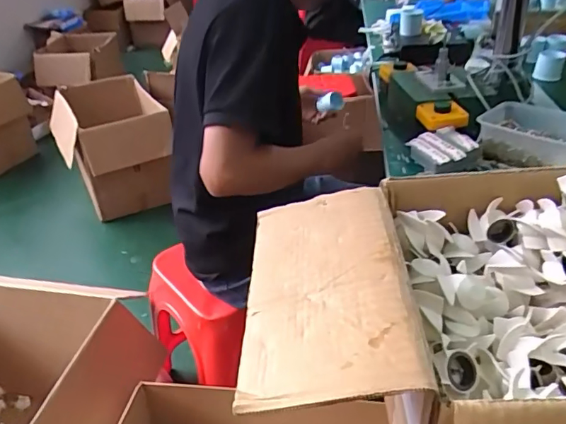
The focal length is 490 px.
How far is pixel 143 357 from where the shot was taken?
1041 millimetres

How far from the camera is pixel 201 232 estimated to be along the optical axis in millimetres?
903

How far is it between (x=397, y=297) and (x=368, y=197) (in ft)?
0.384

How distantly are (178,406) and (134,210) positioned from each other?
4.243 ft

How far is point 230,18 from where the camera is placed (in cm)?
69.8

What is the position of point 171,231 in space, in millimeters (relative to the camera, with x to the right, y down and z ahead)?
(-440, 77, 1949)

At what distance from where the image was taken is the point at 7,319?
1.062 metres

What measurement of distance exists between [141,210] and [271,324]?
1884mm

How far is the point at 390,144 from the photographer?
2.674 feet

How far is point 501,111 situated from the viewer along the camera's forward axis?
78.3 cm

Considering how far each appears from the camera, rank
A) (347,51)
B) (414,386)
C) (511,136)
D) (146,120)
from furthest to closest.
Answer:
1. (347,51)
2. (146,120)
3. (511,136)
4. (414,386)

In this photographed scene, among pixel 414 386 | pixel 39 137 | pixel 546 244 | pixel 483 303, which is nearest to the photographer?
pixel 414 386

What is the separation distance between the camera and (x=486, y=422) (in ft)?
0.756

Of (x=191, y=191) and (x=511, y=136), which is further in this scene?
(x=191, y=191)

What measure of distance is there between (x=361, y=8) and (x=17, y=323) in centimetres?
176.0

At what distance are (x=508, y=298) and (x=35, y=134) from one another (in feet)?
8.704

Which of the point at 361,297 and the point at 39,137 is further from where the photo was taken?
the point at 39,137

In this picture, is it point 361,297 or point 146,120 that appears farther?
point 146,120

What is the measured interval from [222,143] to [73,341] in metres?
0.580

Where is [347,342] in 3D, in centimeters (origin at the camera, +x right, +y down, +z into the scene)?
(3.6, 7.3, 27.5)

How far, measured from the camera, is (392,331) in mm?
272

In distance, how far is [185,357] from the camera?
133.5 cm

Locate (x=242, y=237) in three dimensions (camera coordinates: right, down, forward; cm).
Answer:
(-6.9, 4.3, 83.6)
